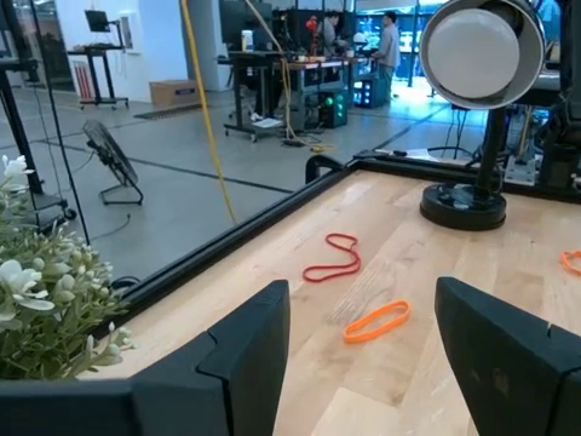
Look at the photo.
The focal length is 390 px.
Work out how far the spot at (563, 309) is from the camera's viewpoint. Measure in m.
About 0.36 meters.

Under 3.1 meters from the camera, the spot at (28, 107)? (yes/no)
No.

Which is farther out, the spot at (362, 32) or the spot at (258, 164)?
The spot at (362, 32).

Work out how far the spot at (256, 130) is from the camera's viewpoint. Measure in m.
About 5.16 meters.

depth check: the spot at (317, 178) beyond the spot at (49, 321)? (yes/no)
Yes.

